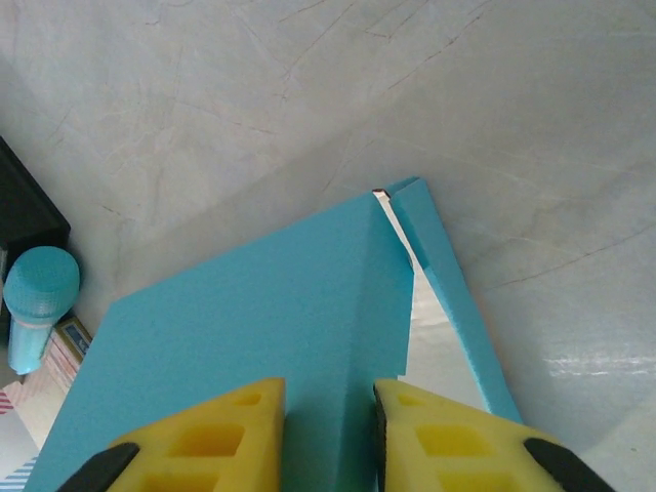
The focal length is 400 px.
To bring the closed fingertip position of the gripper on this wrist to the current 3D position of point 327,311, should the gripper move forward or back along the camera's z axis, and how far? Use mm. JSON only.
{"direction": "forward", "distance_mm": 21}

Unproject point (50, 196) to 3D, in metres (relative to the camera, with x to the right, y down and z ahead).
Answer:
(-0.195, -0.037, 0.285)

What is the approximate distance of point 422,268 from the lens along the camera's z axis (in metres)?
0.132

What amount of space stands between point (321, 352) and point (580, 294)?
83 millimetres

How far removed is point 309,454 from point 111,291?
0.830 feet

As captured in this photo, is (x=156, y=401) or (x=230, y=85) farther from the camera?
(x=230, y=85)

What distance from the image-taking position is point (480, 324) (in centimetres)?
14.3

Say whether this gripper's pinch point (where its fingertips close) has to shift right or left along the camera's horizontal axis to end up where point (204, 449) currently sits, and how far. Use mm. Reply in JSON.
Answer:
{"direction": "left", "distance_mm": 23}

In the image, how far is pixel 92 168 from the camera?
24.3 cm

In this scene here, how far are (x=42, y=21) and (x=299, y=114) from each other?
172 mm

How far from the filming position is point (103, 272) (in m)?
0.285

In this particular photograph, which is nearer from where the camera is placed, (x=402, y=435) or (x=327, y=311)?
(x=402, y=435)

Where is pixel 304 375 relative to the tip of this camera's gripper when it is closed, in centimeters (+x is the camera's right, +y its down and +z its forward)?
(-0.6, -0.2, 0.9)

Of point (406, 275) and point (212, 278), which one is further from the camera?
point (212, 278)

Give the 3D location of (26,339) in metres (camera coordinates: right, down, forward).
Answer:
(-0.248, 0.077, 0.333)

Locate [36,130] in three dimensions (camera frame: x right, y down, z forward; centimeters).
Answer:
(-18.9, -7.7, 26.2)

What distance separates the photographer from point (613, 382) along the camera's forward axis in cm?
12.8

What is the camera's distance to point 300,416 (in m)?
0.094

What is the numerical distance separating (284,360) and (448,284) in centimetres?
6.0

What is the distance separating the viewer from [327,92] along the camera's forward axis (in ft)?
0.472

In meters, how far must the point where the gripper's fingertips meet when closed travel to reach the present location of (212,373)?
0.053

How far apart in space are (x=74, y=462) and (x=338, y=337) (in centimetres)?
11.8

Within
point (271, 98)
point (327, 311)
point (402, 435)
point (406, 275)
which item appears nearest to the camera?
point (402, 435)

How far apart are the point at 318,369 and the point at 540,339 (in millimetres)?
82

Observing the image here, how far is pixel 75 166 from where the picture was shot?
9.95 inches

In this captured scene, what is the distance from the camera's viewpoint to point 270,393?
3.22 inches

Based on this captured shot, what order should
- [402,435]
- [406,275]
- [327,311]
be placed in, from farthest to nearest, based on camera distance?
[406,275] → [327,311] → [402,435]
